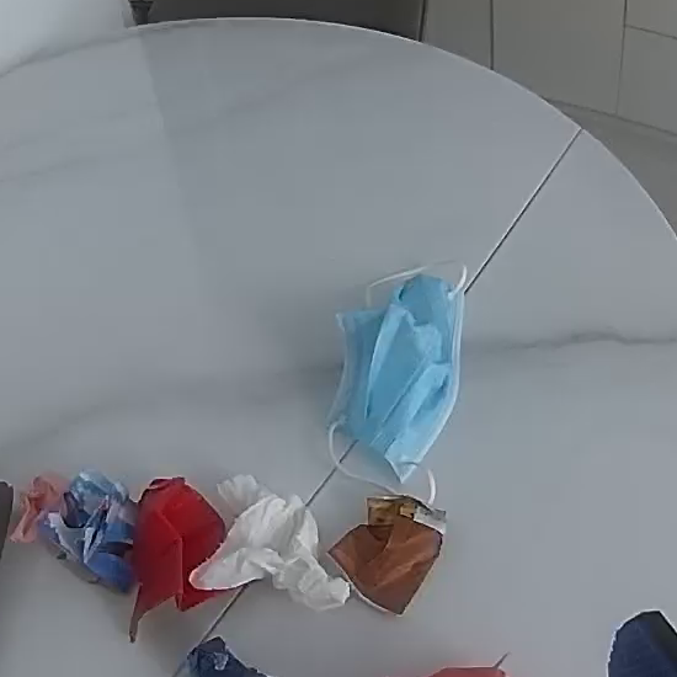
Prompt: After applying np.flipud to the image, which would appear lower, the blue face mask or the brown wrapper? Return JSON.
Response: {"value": "the blue face mask"}

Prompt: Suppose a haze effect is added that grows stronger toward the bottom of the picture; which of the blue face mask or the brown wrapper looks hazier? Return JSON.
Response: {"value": "the brown wrapper"}

